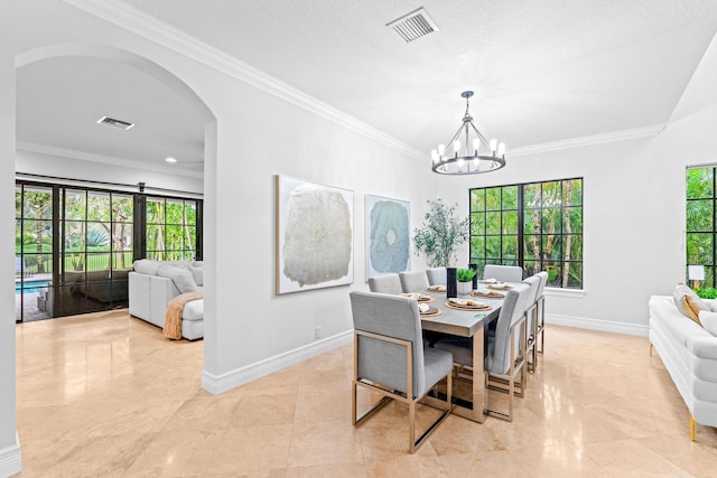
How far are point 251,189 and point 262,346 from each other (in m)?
1.42

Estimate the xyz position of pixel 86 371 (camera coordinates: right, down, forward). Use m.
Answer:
(-2.56, 1.25, 3.18)

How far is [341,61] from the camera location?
2.77 metres

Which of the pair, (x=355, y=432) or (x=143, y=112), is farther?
(x=143, y=112)

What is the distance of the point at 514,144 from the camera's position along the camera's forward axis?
508cm

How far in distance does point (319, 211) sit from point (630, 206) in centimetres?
411

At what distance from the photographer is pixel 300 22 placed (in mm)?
2291

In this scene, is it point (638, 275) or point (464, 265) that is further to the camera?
point (464, 265)

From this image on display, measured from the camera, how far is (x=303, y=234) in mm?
3396

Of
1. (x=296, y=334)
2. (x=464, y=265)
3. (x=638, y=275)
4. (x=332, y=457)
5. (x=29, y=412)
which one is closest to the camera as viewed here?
(x=332, y=457)

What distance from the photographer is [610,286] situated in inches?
181

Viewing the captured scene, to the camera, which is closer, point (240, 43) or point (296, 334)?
point (240, 43)

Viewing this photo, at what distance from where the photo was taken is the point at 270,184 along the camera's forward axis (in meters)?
3.14

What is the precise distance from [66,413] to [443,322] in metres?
2.73

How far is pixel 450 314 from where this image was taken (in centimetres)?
239

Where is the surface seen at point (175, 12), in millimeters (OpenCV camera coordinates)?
(-1198, -1480, 2205)

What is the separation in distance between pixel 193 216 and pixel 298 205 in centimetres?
472

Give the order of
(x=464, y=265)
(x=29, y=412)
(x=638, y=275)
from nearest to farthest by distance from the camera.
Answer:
(x=29, y=412), (x=638, y=275), (x=464, y=265)

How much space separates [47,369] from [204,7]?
3511 millimetres

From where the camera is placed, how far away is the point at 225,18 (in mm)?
2260

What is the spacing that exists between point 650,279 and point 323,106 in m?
4.62

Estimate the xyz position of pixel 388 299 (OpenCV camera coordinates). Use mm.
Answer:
(176, 359, 2002)

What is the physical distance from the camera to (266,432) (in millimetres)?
2189
